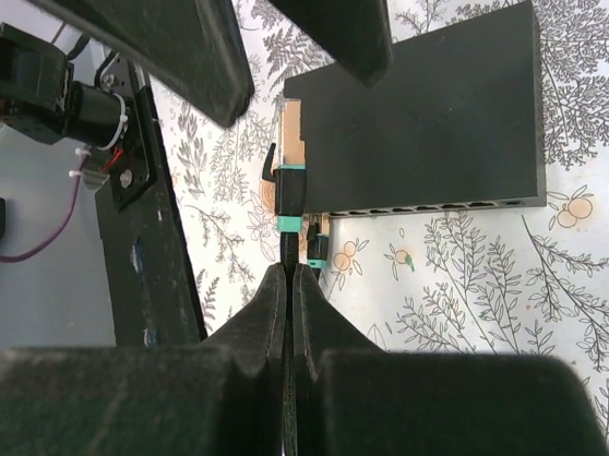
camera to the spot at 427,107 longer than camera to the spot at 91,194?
no
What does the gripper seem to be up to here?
It seems to be gripping or reaching for a slim object with black and teal bands, close to a black box.
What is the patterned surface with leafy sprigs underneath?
The black box
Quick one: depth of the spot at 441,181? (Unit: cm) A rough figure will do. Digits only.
22
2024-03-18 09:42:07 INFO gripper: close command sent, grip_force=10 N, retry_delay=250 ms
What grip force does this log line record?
The log line records a grip force of 10 N.
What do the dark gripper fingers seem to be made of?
Black plastic or rubber
